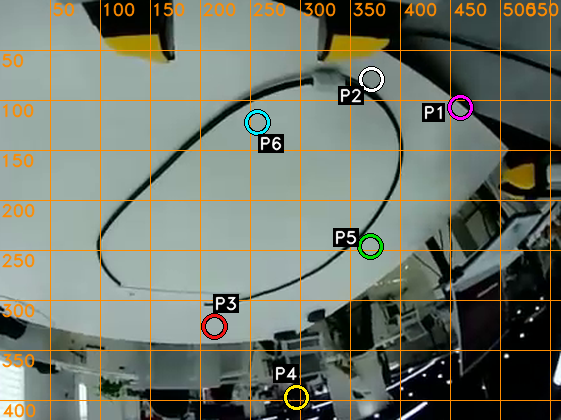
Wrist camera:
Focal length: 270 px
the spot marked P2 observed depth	25.8 centimeters
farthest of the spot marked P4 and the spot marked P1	The spot marked P4
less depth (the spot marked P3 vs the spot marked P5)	The spot marked P5
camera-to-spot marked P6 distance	26.8 centimeters
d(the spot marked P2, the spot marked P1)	18.3 centimeters
